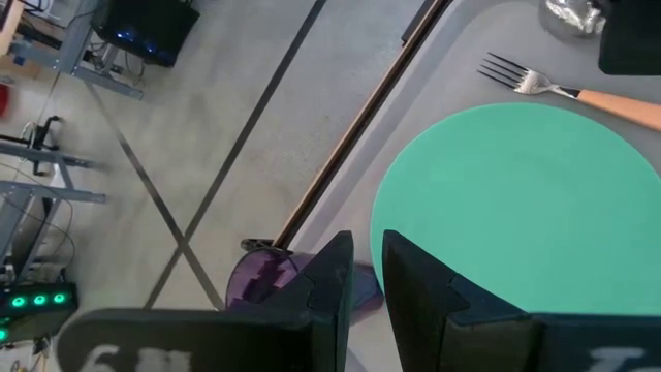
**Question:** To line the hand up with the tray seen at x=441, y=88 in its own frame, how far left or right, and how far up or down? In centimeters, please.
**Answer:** It's 11.2 centimeters to the right and 3.4 centimeters up in the gripper's frame.

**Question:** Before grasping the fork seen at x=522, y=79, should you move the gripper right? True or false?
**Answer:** True

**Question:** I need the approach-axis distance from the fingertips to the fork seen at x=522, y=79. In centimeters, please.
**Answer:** Still 25.5 centimeters.

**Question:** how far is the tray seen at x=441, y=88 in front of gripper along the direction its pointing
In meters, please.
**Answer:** 0.300 meters or so.

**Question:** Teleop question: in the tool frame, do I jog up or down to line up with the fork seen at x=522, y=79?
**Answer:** Shift up.

